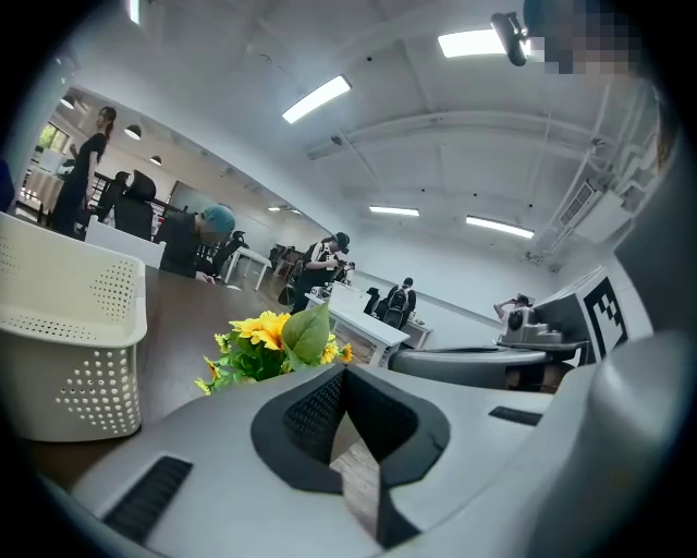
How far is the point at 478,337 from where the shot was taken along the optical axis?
9.796 feet

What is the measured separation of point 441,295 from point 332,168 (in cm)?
401.2

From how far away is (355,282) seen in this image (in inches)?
198.69

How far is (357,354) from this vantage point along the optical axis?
8.213 feet

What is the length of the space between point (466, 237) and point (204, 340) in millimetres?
4695

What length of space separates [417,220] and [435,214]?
0.581 meters

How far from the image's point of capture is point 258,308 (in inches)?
24.59

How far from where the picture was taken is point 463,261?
3.529 m

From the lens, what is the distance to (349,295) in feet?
4.625

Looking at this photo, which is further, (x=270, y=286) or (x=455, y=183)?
(x=270, y=286)

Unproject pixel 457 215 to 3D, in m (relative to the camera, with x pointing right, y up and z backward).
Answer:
(2.415, 1.390, -3.114)

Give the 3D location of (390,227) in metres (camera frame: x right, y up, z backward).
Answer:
(1.259, 1.534, -4.752)

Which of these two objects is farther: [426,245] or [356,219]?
[356,219]

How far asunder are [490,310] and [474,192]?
252.9cm

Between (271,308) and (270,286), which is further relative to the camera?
(270,286)

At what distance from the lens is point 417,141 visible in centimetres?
203.4

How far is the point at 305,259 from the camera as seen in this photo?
1683 mm
